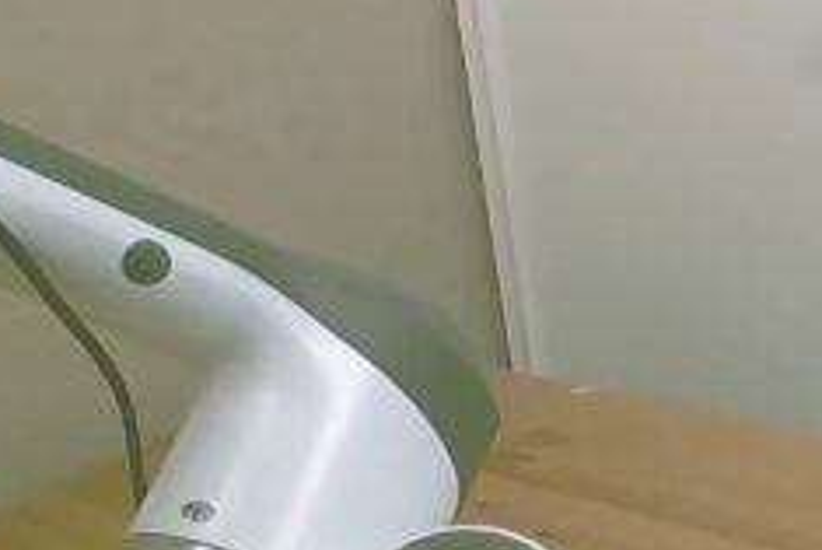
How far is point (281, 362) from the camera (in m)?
0.435
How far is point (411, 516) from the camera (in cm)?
43.3
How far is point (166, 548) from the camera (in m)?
0.407
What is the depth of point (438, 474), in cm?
44.6
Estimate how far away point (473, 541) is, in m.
0.368
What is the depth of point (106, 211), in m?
0.412
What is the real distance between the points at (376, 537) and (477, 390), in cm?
6.3
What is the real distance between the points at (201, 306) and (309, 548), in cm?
8.3
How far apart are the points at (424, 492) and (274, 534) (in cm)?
5.3
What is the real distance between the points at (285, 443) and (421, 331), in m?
0.058
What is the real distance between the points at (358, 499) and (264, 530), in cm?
3.0
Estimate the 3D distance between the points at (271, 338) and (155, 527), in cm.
6.6
